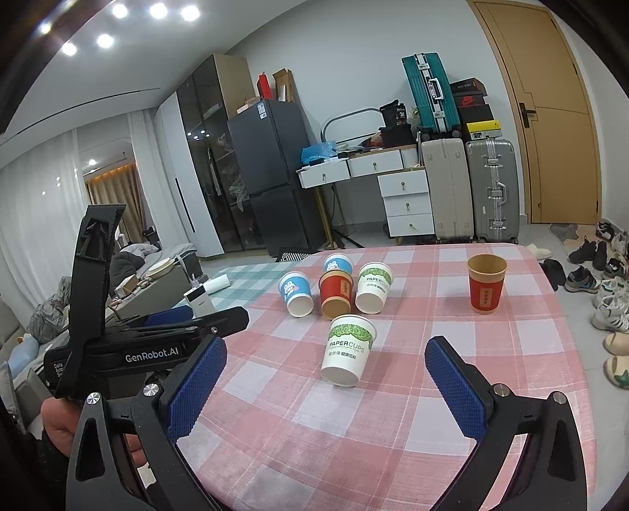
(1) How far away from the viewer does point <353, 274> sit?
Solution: The depth is 598 millimetres.
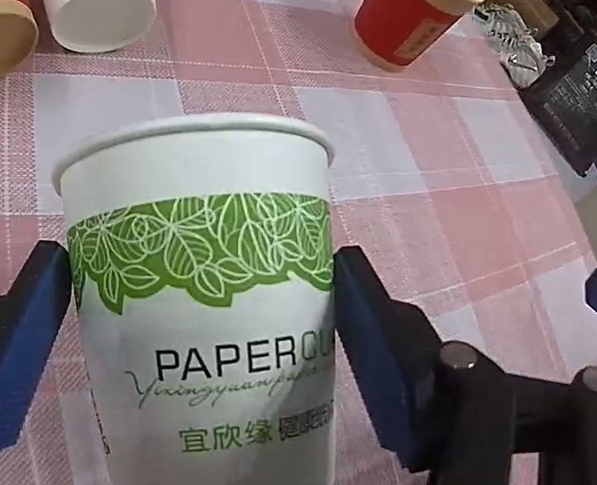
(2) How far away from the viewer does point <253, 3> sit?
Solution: The depth is 350 millimetres.
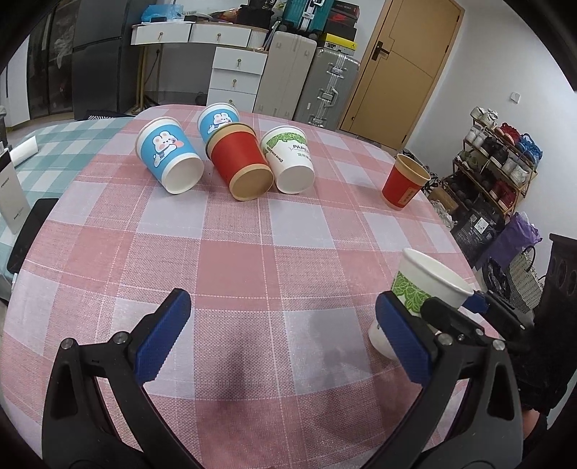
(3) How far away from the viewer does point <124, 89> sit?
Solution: The depth is 1248 millimetres.
